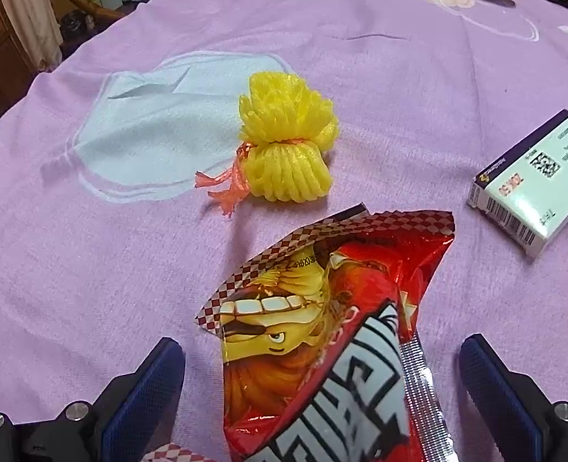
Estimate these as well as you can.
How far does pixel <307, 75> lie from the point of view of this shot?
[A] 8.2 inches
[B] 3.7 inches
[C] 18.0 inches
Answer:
A
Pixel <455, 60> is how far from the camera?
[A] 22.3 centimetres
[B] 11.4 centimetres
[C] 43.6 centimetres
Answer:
A
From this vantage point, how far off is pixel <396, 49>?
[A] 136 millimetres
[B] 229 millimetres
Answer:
B
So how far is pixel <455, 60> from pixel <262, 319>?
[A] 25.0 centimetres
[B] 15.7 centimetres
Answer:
A
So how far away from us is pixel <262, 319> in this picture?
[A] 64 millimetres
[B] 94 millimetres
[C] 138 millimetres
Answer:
B
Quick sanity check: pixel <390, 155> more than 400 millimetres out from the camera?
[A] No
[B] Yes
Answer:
A
